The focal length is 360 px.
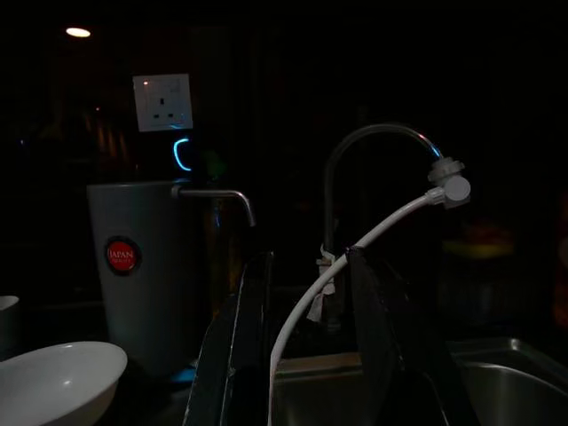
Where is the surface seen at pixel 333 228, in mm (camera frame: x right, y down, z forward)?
(71, 31, 542)

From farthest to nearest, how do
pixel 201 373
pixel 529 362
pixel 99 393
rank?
pixel 529 362
pixel 99 393
pixel 201 373

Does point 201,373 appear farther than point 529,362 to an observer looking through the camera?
No

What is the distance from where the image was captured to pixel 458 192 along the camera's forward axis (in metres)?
0.428

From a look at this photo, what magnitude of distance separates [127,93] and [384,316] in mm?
577

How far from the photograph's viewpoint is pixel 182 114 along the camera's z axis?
558mm

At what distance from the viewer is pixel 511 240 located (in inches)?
21.30

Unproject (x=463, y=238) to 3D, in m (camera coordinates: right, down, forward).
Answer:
(0.282, 0.049, 0.569)

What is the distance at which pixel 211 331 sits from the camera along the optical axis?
0.242 ft

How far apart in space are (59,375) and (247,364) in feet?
1.504

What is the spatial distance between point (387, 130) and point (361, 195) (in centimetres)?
13.6

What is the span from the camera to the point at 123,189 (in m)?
0.420

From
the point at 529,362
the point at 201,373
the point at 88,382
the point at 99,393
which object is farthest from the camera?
the point at 529,362

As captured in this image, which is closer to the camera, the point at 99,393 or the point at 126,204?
the point at 99,393

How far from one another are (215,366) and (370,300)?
0.038 meters

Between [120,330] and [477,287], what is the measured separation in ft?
1.703

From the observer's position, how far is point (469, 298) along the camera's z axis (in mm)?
562

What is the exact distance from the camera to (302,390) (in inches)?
18.72

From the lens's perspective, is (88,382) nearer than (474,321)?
Yes

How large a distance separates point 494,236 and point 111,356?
551mm

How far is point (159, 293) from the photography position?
44.4cm

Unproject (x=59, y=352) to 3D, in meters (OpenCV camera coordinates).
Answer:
(-0.271, 0.173, 0.425)

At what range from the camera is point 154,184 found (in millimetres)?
430
